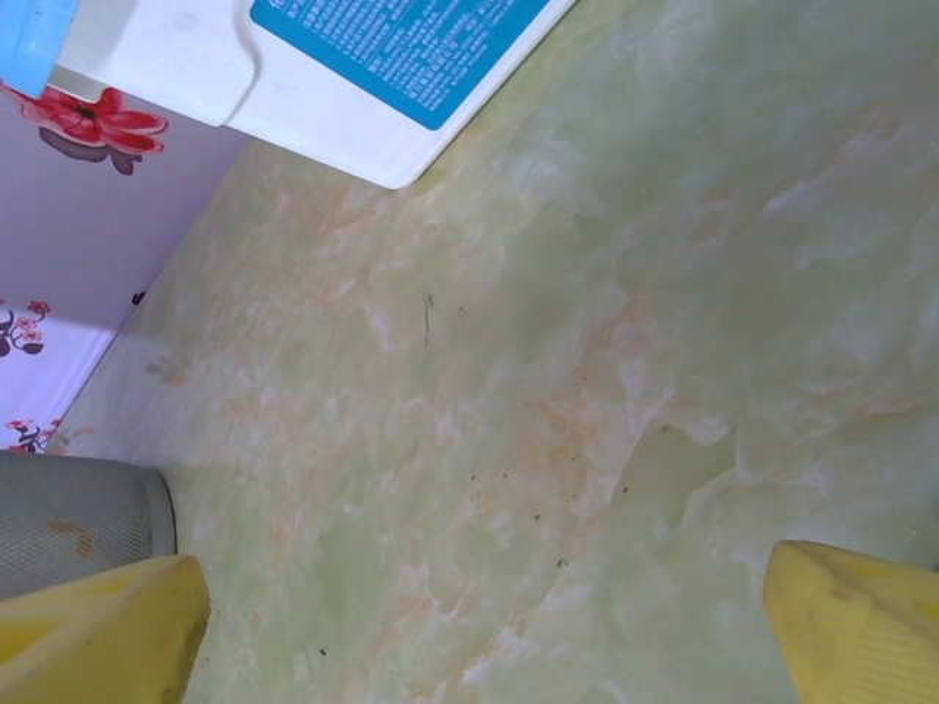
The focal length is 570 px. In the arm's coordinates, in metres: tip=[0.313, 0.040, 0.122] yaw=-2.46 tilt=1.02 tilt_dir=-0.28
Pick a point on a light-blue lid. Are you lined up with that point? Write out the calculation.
Light-blue lid: at (34, 25)
Going straight down, the gripper lands at: (738, 560)
Offset right in the picture ≈ -0.120 m
Offset up in the picture ≈ 0.162 m
Picture right, in the arm's axes = (cos(yaw), sin(yaw)) = (cos(-2.46), sin(-2.46)) = (-0.777, -0.630)
Picture up, in the arm's axes = (-sin(yaw), cos(yaw)) = (0.630, -0.777)
Move = offset right · picture right + offset up · picture up = -0.120 · (-0.777, -0.630) + 0.162 · (0.630, -0.777) = (0.195, -0.050) m
Target = tip + move = (0.313, 0.040) + (0.195, -0.050) = (0.508, -0.010) m
Length of the move = √(0.195² + (-0.050)²) = 0.201 m
Lined up (within 0.02 m)? 0.201 ≥ 0.02, so no
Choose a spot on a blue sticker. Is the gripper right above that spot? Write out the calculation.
Blue sticker: at (418, 55)
Going straight down, the gripper lands at: (738, 560)
Offset right in the picture ≈ -0.076 m
Offset up in the picture ≈ 0.207 m
Picture right, in the arm's axes = (cos(yaw), sin(yaw)) = (cos(-2.46), sin(-2.46)) = (-0.777, -0.630)
Picture up, in the arm's axes = (-sin(yaw), cos(yaw)) = (0.630, -0.777)
Move = offset right · picture right + offset up · picture up = -0.076 · (-0.777, -0.630) + 0.207 · (0.630, -0.777) = (0.189, -0.113) m
Target = tip + move = (0.313, 0.040) + (0.189, -0.113) = (0.502, -0.073) m
Length of the move = √(0.189² + (-0.113)²) = 0.220 m
Lined up (within 0.02 m)? 0.220 ≥ 0.02, so no
